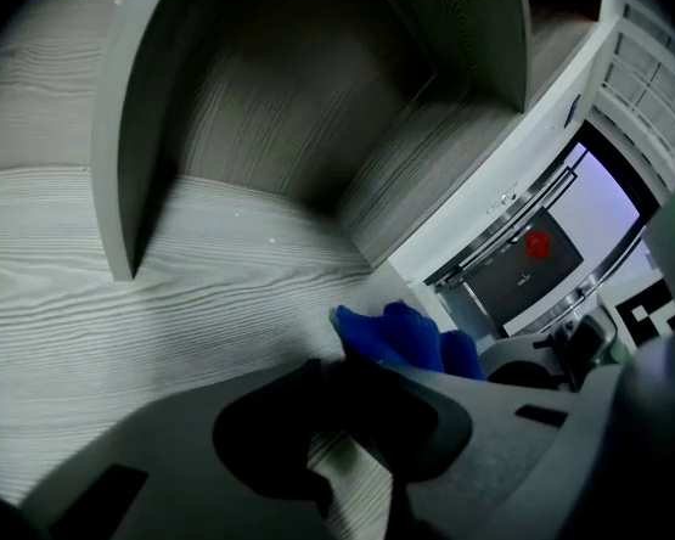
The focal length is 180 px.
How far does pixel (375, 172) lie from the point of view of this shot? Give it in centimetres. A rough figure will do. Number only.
24
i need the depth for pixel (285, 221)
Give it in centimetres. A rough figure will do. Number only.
19
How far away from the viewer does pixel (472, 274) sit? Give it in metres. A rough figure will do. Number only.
2.51
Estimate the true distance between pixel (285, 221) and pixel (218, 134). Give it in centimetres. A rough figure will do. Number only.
11
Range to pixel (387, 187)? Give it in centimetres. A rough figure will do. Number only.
23
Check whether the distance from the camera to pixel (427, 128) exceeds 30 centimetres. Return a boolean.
False
